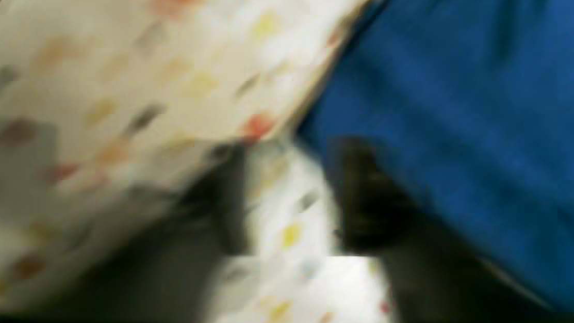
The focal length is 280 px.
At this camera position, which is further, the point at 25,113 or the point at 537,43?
the point at 537,43

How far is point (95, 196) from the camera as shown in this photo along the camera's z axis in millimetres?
127

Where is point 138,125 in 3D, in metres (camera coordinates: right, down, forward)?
(-0.067, -0.016, 0.131)

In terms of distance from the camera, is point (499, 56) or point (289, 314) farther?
point (499, 56)

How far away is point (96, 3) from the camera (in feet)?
0.392

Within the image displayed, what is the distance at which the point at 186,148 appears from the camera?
0.137m

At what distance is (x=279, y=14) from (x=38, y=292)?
6.55 inches

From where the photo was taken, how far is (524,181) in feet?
0.609

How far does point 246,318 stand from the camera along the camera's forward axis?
5.87 inches

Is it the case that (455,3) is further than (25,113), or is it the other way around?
(455,3)

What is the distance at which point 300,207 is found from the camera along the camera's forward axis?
0.154 metres

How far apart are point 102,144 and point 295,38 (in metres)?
0.105

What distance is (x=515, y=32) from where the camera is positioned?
185 mm

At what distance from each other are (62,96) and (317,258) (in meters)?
0.143

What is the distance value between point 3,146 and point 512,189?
274mm

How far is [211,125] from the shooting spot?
5.52 inches

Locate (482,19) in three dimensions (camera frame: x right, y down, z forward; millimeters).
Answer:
(127, -92, 178)
